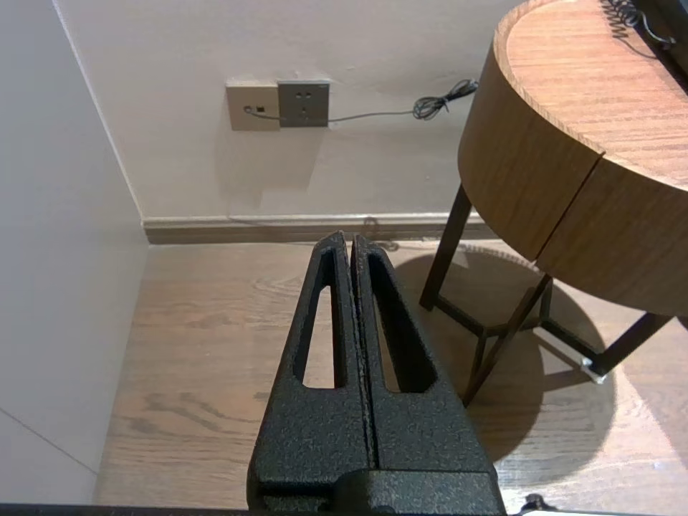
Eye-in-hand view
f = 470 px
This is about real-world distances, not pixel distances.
Input: What distance separates pixel column 88, row 158 from pixel column 59, row 429? No need to be exact. Spell it out.
Output: Forty-three centimetres
Input: Tell me if pixel column 587, row 458 is farther away than pixel column 60, row 354.
Output: Yes
Input: Please report the distance between the lens and pixel column 59, row 429. No need to be exact. Spell it out.
Output: Sixty-five centimetres
